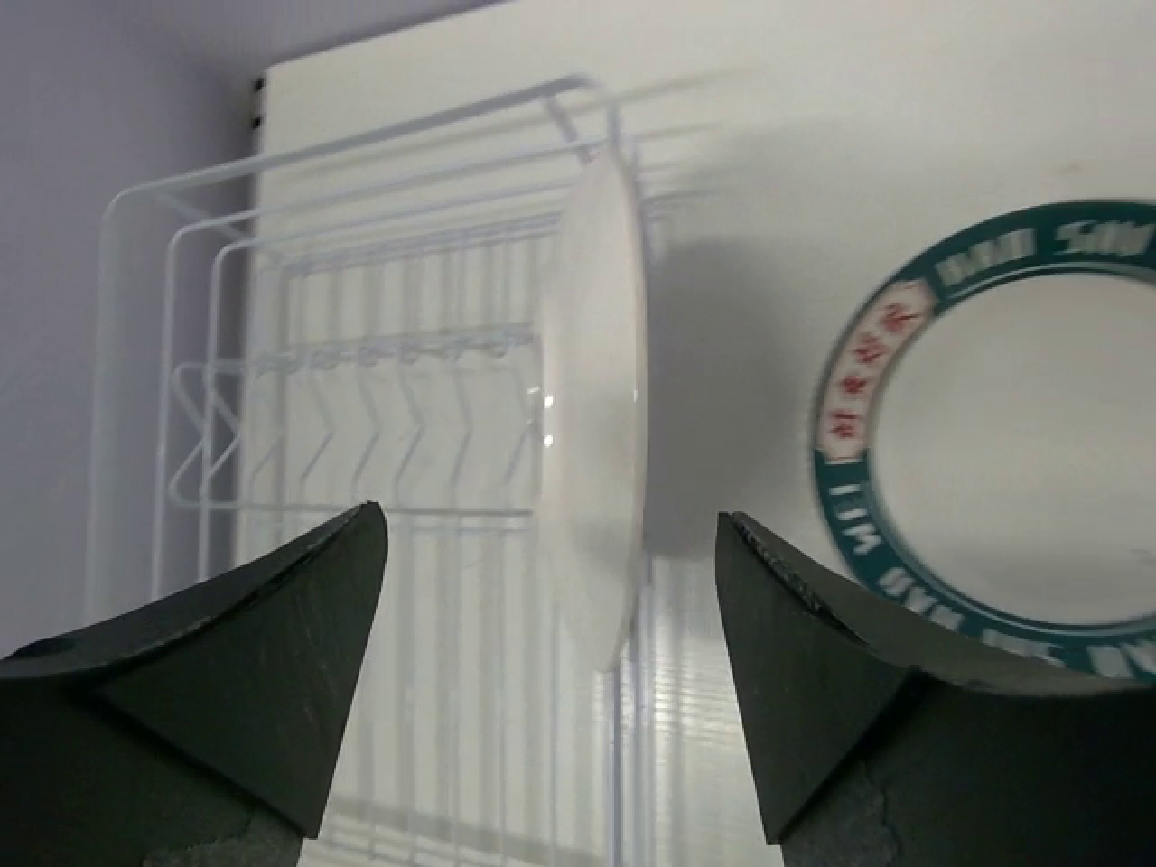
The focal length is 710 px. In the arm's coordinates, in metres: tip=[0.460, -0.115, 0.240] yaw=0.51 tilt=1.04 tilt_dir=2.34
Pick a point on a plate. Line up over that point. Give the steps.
Plate: pixel (591, 324)
Spot straight below the gripper: (629, 519)
Error right in the image ≈ -0.010 m
Error up in the image ≈ 0.055 m
Image right, in the arm's axes = (cos(yaw), sin(yaw)) = (cos(0.51), sin(0.51)) = (0.873, 0.488)
Image up, in the arm's axes = (-sin(yaw), cos(yaw)) = (-0.488, 0.873)
Move = error right × image right + error up × image up = -0.010 × (0.873, 0.488) + 0.055 × (-0.488, 0.873) = (-0.036, 0.043) m
New position = tip + move = (0.460, -0.115) + (-0.036, 0.043) = (0.424, -0.072) m
Distance to move = √((-0.036)² + 0.043²) = 0.056 m
Lined up before moving (within 0.02 m)? 0.056 ≥ 0.02, so no
